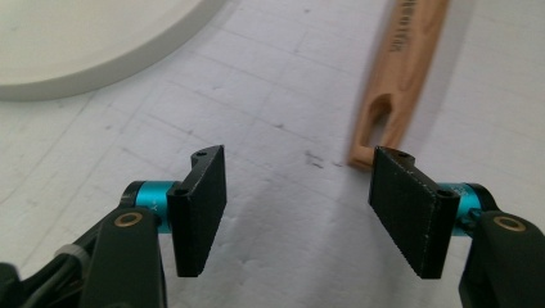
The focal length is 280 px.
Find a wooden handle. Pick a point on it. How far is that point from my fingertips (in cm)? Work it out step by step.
Where the fingertips would meet: at (296, 172), depth: about 11.4 cm
Wooden handle: at (411, 36), depth: about 11.5 cm
Ahead = object depth - fingertip depth = 11.5 - 11.4 = 0.1 cm
Right of the fingertips: about 4.8 cm
Down from the fingertips: about -5.7 cm
Straight-line distance = sqrt(ahead^2 + right^2 + down^2) = sqrt(0.1^2 + 4.8^2 + (-5.7)^2) = 7.5 cm
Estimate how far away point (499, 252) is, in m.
0.05
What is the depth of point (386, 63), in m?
0.12
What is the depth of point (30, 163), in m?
0.13
